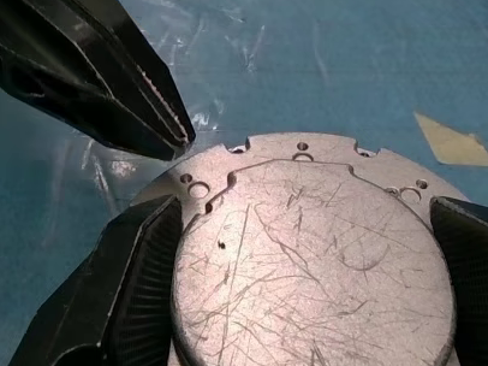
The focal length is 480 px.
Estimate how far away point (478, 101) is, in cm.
21.9
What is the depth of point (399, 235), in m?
0.094
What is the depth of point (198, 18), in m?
0.225
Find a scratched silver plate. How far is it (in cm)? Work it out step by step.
Position in the image: (314, 305)
Edges: (173, 307), (450, 285)
Apparent size = √((450 - 173)² + (307 - 285)²) = 278 px
Real size ≈ 5.0 cm
Distance from the camera = focal length × real size / apparent size = 480 × 5.0 / 278 = 8.6 cm
